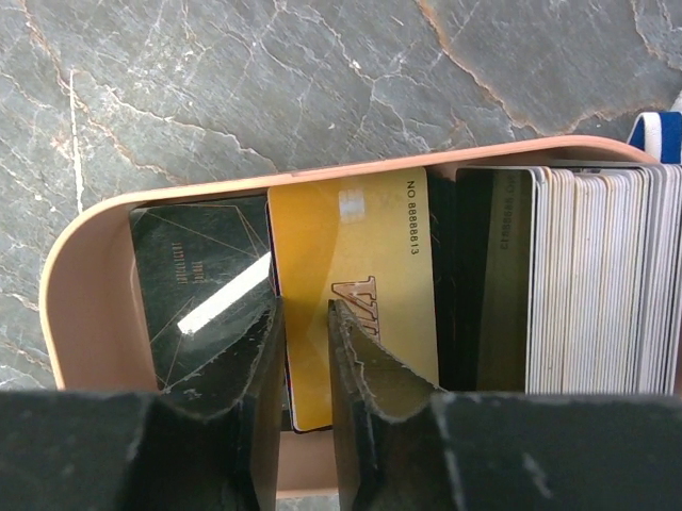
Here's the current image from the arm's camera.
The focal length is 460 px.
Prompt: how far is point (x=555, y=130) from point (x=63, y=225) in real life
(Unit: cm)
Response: Approximately 18.4 cm.

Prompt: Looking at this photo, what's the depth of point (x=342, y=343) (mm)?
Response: 104 mm or so.

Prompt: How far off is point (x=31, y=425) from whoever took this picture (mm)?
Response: 31 mm or so.

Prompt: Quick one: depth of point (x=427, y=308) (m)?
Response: That's 0.147 m.

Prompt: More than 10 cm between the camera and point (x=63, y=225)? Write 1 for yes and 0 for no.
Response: 1

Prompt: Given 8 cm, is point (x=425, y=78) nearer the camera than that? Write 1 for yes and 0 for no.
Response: 0

